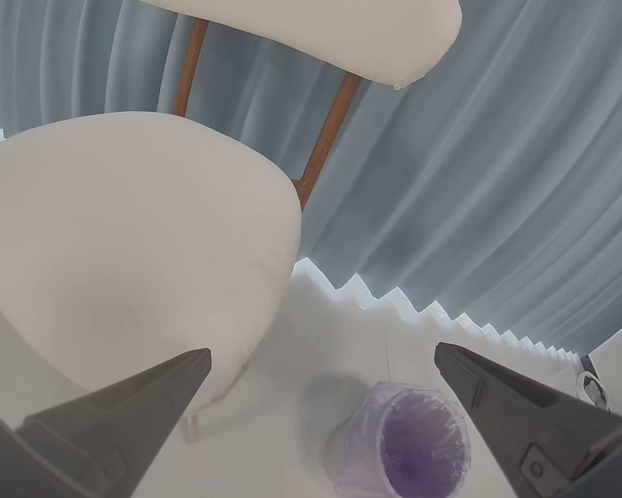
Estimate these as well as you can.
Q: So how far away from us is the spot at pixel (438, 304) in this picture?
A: 98.7 centimetres.
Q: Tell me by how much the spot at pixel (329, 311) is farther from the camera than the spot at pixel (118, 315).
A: 64.2 centimetres.
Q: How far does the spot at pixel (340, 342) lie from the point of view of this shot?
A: 70.9 centimetres.
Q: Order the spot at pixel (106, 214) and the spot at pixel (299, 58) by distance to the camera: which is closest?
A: The spot at pixel (106, 214).
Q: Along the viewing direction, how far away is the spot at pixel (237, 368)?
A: 15.8 centimetres.
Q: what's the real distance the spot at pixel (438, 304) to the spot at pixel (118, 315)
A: 112.0 centimetres.
